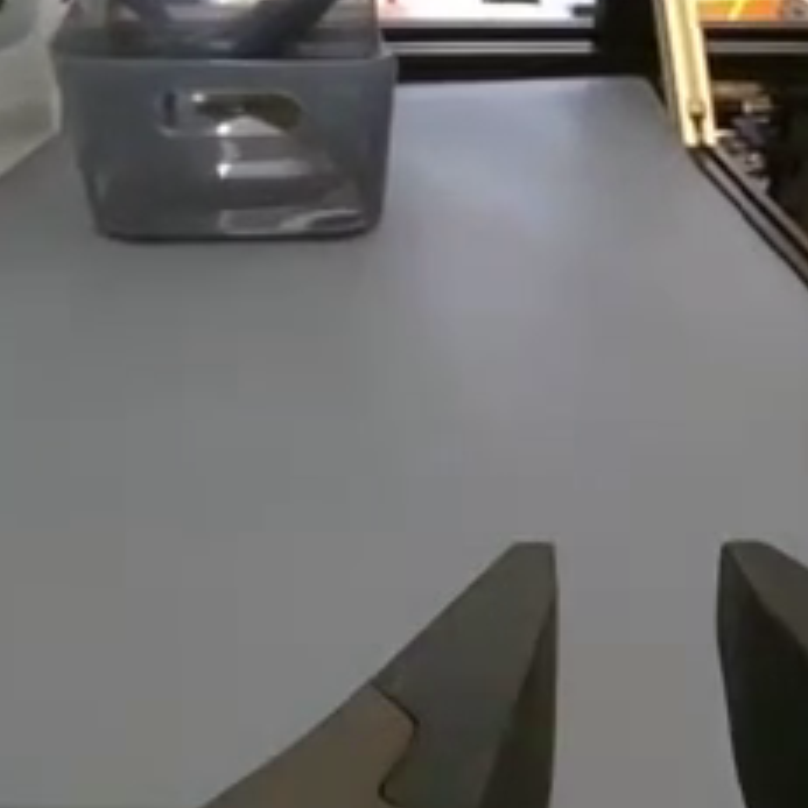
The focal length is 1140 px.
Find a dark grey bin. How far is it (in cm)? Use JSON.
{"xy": [180, 15], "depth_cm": 59.2}
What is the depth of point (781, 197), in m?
0.758
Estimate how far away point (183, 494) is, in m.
0.348
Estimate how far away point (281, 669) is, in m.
0.292
